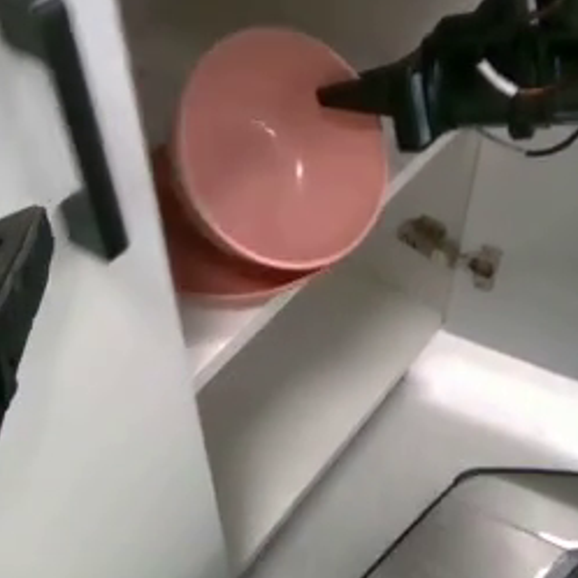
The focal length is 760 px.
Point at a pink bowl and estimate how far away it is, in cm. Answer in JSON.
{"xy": [279, 159], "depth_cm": 52.1}
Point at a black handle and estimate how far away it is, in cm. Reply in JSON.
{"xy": [31, 17], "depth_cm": 21.2}
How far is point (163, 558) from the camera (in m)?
0.479
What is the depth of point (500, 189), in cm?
69.3
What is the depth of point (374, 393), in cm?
78.7
